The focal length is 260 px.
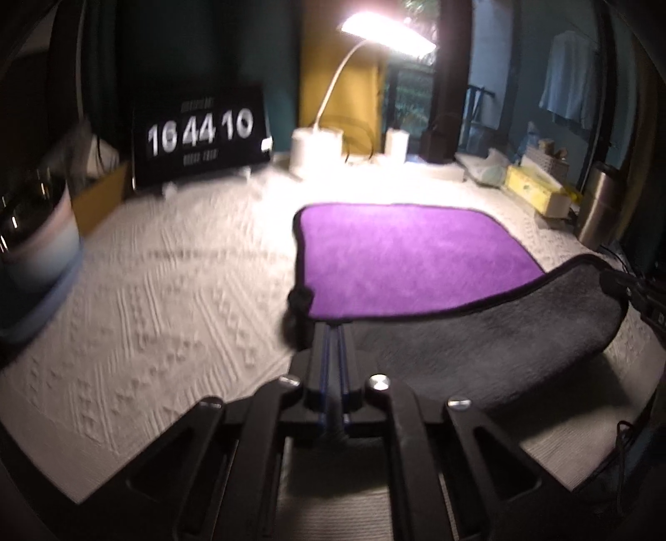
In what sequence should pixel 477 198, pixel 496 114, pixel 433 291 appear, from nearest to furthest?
pixel 433 291 → pixel 477 198 → pixel 496 114

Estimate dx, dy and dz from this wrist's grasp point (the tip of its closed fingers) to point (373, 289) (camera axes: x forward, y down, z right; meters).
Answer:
(0.081, -0.017, 0.035)

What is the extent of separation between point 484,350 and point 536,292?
8.9 cm

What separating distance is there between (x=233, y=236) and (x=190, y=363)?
0.506 ft

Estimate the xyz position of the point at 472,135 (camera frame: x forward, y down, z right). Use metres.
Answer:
(1.845, -1.216, 1.287)

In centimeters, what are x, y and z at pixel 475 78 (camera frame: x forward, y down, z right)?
(167.8, -187.5, 142.3)

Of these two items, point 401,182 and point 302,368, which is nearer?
point 302,368

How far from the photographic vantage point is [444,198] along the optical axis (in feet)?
1.25

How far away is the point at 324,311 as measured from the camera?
0.19 metres

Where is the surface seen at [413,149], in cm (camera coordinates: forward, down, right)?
(47.9, -25.1, 17.4)

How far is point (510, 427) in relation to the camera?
0.346 ft

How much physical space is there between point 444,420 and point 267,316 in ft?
0.49

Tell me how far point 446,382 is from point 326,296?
11.2 centimetres

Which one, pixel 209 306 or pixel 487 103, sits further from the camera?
pixel 487 103

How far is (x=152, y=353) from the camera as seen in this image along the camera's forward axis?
0.15 metres

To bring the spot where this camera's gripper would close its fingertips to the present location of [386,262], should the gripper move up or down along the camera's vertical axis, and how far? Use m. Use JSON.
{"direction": "up", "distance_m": 0.040}

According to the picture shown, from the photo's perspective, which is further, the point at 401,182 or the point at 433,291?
the point at 401,182

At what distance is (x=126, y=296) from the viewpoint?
0.602 ft

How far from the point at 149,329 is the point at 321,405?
0.17 m

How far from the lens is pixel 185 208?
31.1 centimetres

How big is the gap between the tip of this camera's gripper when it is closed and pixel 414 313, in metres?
0.09

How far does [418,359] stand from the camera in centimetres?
15.7

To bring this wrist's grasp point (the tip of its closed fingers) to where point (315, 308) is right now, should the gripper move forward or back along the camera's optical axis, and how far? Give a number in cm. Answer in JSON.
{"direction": "forward", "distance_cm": 6.2}

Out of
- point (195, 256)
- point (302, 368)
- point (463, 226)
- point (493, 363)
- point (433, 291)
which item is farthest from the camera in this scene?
point (463, 226)

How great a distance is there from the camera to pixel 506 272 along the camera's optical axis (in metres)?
0.24

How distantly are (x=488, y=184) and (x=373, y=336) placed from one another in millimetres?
482

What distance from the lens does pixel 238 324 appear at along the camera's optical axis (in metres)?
0.18
